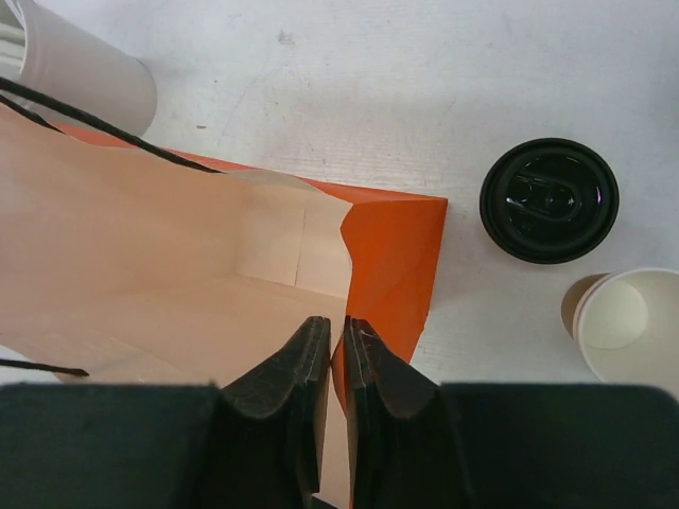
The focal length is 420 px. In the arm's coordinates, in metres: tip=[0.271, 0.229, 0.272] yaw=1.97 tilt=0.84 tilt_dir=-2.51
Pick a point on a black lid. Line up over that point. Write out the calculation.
Black lid: pixel (550, 191)
Where the gripper would land: (400, 257)
Gap right in the picture ≈ 0.109 m
Gap up in the picture ≈ 0.054 m
Picture right, in the arm's axes = (cos(yaw), sin(yaw)) = (cos(1.97), sin(1.97)) = (-0.389, 0.921)
Picture up, in the arm's axes = (-sin(yaw), cos(yaw)) = (-0.921, -0.389)
Move = gap right × picture right + gap up × picture up = 0.109 × (-0.389, 0.921) + 0.054 × (-0.921, -0.389) = (-0.092, 0.079) m
Target = tip + move = (0.271, 0.229) + (-0.092, 0.079) = (0.179, 0.308) m
Distance to move = √((-0.092)² + 0.079²) = 0.121 m
Lined up to begin with (within 0.02 m)? 0.121 ≥ 0.02, so no
